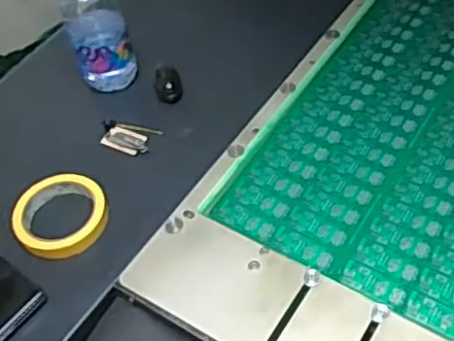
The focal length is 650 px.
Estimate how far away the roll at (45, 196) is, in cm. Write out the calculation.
Edges: (10, 216), (108, 216)
Actual size ≈ 10.9 cm
Size in the image = 108 - 10 = 98 px
Depth = focal length × actual size / size in the image = 650 × 10.9 / 98 = 72.3 cm
